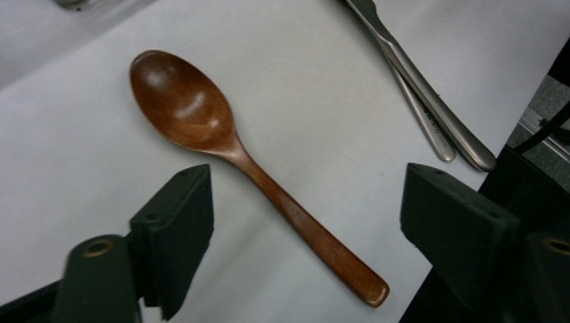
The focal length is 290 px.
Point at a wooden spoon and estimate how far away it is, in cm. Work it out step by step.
Location: (222, 152)
Edge pixels: (137, 57), (381, 302)
Span in pixels = sqrt((381 - 137)^2 + (302 - 57)^2) = 346 px
Actual span ≈ 18.3 cm
Depth = focal length * actual span / span in pixels = 290 * 18.3 / 346 = 15.3 cm
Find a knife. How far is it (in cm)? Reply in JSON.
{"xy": [421, 86], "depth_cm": 19.6}
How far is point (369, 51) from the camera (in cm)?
21.1
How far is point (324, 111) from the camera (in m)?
0.19
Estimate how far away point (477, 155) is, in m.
0.19
